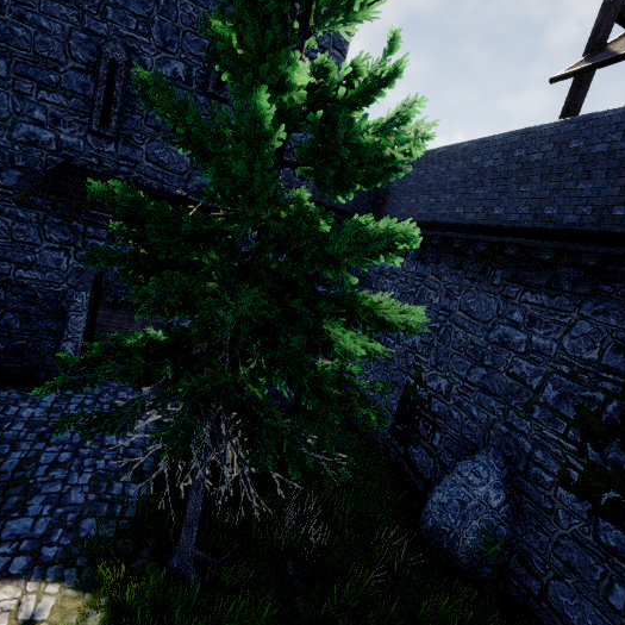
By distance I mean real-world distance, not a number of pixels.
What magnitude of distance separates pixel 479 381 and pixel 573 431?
260cm

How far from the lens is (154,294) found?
3.19 metres

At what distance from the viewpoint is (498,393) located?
33.0 feet

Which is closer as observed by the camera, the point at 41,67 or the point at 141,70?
the point at 141,70

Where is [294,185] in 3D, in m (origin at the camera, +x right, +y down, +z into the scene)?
(-0.64, -4.27, 12.88)

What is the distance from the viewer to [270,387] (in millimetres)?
13853

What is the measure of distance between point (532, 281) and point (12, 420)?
13.2 metres

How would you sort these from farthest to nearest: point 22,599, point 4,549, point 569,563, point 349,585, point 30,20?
point 30,20 > point 569,563 > point 349,585 > point 4,549 > point 22,599

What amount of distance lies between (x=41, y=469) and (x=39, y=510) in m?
1.27

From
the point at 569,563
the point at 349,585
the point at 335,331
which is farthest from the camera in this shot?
the point at 569,563

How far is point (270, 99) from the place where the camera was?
380 centimetres

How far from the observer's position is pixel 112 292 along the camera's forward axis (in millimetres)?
18927

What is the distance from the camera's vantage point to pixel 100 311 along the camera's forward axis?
56.3 ft

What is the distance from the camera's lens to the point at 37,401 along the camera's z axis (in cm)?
968

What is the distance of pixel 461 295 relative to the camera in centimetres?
1187

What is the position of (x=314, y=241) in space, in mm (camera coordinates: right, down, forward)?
(15, -805, 4351)

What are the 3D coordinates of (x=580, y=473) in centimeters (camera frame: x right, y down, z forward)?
(537, 326, 802)

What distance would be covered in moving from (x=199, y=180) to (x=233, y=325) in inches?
392

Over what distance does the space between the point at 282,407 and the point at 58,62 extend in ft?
40.7

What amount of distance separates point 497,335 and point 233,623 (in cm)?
878

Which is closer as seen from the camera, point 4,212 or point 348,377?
point 348,377

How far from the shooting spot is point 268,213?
3.84 meters

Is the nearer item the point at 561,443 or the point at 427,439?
the point at 561,443
